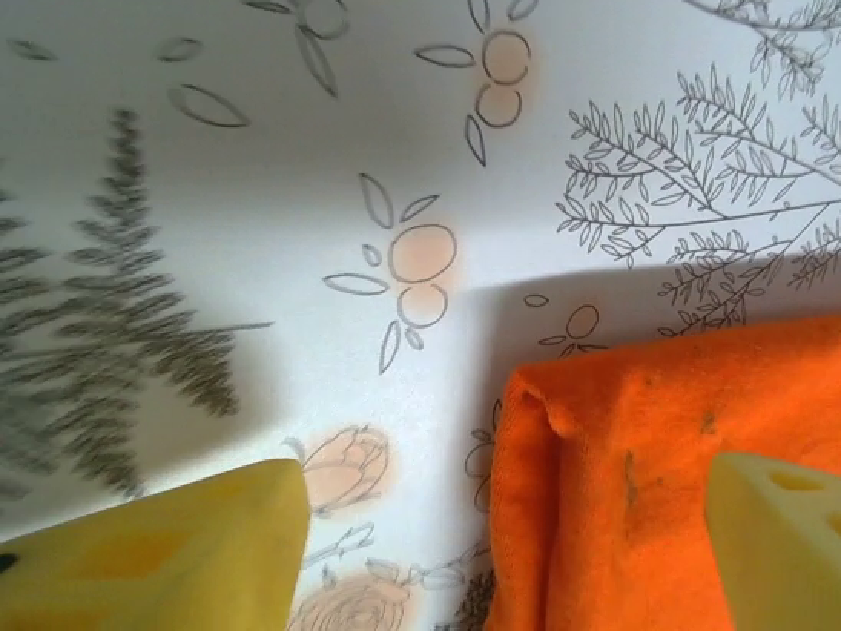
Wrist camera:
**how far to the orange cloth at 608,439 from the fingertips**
Approximately 0.025 m

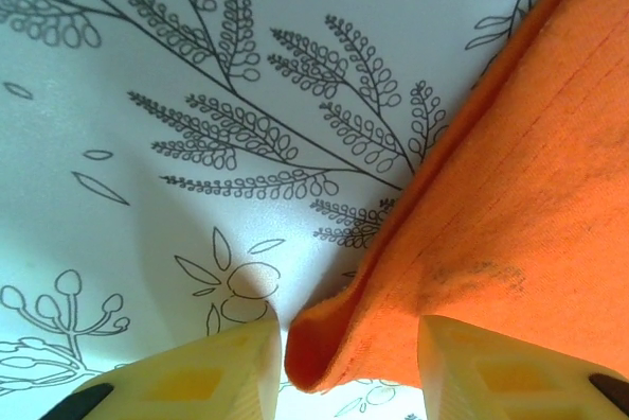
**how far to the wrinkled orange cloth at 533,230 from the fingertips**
Approximately 0.047 m

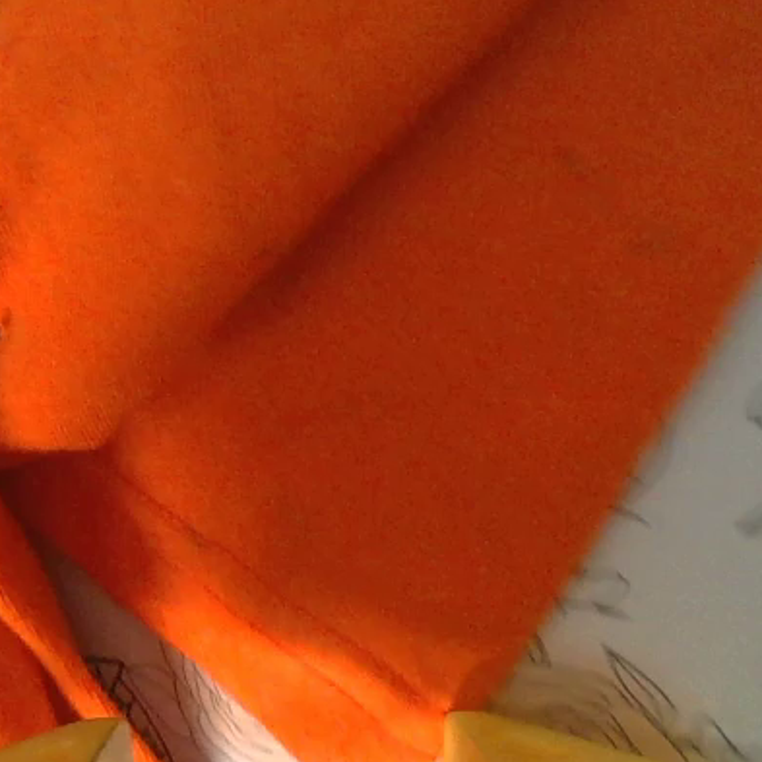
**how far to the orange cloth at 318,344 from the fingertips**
Approximately 0.050 m

